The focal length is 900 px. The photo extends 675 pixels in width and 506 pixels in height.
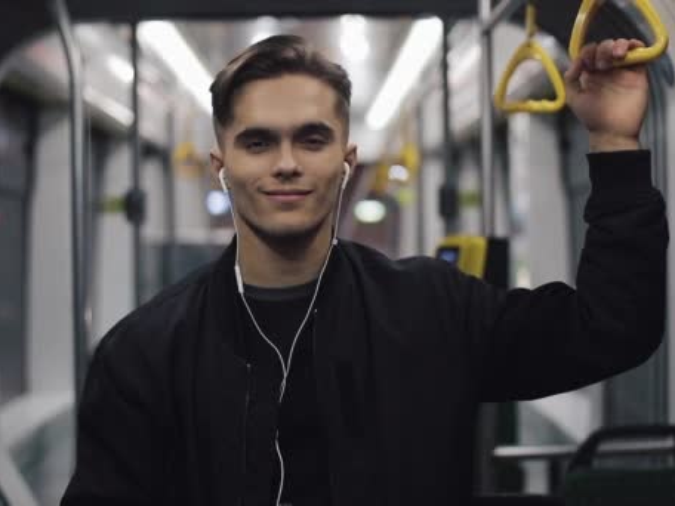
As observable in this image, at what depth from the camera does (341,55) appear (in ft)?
23.3

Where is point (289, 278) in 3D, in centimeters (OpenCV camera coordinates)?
(-8, 4, 148)

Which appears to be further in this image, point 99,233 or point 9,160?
point 99,233

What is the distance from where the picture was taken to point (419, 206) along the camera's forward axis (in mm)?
5514

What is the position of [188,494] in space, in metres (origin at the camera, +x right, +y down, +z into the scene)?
(-0.24, 0.39, 1.45)

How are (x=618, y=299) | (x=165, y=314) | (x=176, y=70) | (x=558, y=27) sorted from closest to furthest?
(x=618, y=299)
(x=165, y=314)
(x=558, y=27)
(x=176, y=70)

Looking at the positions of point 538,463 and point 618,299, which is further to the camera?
point 538,463

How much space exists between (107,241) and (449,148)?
5170 mm

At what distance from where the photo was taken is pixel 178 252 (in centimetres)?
564

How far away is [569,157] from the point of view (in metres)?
5.43

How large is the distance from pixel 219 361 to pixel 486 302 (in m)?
0.45

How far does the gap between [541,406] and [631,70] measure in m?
4.96

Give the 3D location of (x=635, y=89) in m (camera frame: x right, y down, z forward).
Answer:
(0.42, -0.23, 1.28)

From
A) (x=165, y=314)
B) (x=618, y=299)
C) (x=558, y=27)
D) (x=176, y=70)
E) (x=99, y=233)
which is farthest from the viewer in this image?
(x=99, y=233)

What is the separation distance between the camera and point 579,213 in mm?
5210

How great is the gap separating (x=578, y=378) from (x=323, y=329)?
0.40 metres

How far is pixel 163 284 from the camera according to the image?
5764 mm

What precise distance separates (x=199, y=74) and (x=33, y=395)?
281 cm

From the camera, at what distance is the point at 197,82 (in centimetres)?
562

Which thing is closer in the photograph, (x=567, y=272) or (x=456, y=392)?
(x=456, y=392)

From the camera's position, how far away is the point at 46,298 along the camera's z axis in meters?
6.47

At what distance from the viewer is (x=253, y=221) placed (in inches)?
54.6

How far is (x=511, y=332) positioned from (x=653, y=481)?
1.07 metres
